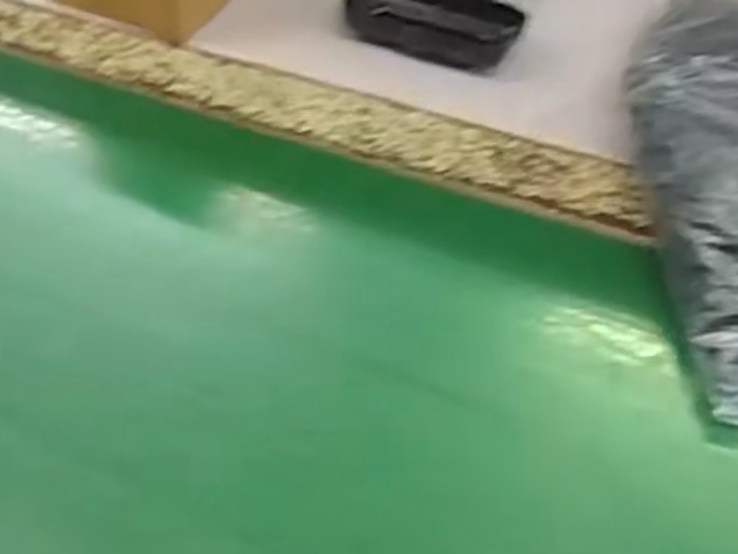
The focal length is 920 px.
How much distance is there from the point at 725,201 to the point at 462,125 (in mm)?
147

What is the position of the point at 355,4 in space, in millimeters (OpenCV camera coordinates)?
(-9, -175, 585)

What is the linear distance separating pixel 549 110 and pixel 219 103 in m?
0.193

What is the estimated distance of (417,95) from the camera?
559 millimetres

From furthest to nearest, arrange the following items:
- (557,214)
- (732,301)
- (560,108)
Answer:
(560,108)
(557,214)
(732,301)

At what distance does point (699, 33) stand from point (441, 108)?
0.501 feet

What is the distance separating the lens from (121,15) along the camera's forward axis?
0.587 meters

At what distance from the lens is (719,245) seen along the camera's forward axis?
1.443ft

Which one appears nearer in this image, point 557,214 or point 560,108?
point 557,214

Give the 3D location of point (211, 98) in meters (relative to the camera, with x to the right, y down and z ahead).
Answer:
(-0.095, -0.108, 0.543)

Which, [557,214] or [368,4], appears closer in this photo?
[557,214]

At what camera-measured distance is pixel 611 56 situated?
1.872ft

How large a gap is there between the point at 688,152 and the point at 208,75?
0.894 feet

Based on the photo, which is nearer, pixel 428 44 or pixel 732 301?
pixel 732 301

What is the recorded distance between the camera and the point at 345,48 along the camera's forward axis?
22.78 inches

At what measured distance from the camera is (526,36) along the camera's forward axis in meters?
0.572

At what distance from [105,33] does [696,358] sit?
1.309 feet

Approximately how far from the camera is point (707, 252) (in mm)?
442

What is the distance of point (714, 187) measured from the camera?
1.494 ft

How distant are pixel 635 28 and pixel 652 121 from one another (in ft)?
0.381

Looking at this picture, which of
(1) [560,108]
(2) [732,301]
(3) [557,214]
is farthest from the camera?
(1) [560,108]

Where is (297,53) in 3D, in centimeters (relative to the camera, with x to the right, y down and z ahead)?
(-4.5, -14.3, 57.7)

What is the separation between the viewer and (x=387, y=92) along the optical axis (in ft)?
1.841
